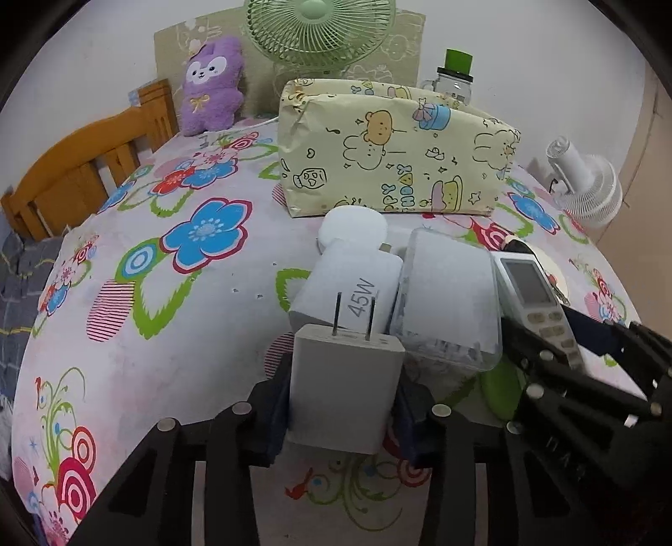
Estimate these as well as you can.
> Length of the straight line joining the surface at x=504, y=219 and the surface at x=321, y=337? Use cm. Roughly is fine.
Looks like 24 cm.
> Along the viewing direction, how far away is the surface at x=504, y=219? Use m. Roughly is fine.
0.22 m, roughly.
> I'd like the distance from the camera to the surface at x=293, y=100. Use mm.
I'd say 120 mm.
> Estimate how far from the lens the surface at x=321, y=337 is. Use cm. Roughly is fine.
Close to 9 cm.
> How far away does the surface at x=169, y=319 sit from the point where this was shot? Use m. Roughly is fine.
It's 0.14 m away.
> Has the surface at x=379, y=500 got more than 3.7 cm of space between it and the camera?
yes
